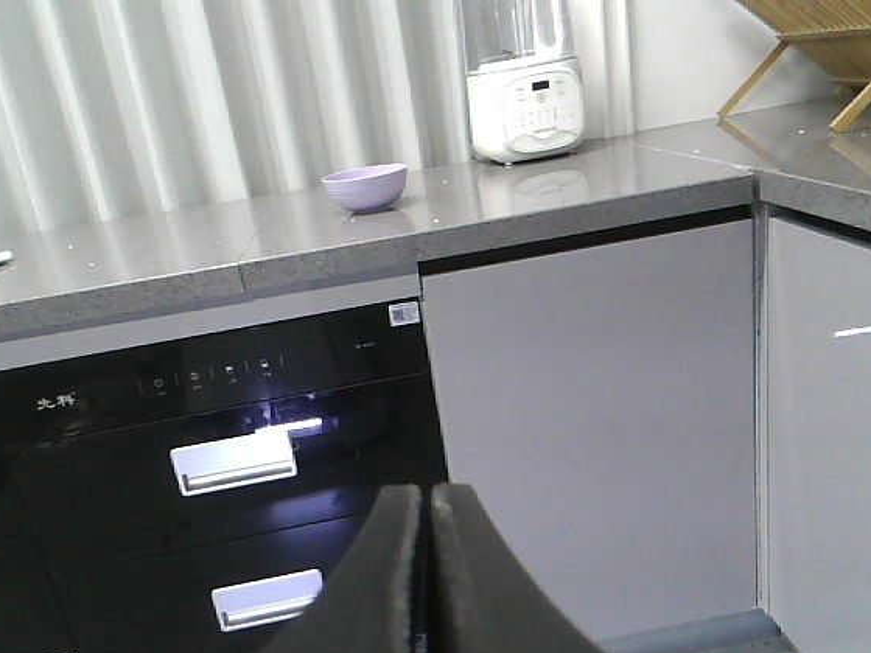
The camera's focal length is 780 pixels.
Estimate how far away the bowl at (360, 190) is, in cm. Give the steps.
Physical size ≈ 11.6 cm
Opposite edges: (330, 196), (404, 182)
Size in the image = √((404 - 330)² + (196 - 182)²) = 75 px
Depth = focal length × physical size / size in the image = 780 × 11.6 / 75 = 120.6 cm
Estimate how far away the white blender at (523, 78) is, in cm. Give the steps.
Physical size ≈ 20.6 cm
Opposite edges: (468, 82), (579, 75)
Size in the image = √((579 - 468)² + (82 - 75)²) = 111 px
Depth = focal length × physical size / size in the image = 780 × 20.6 / 111 = 144.8 cm
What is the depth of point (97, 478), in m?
1.098
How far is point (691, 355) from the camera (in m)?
1.122
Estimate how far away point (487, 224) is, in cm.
101.4
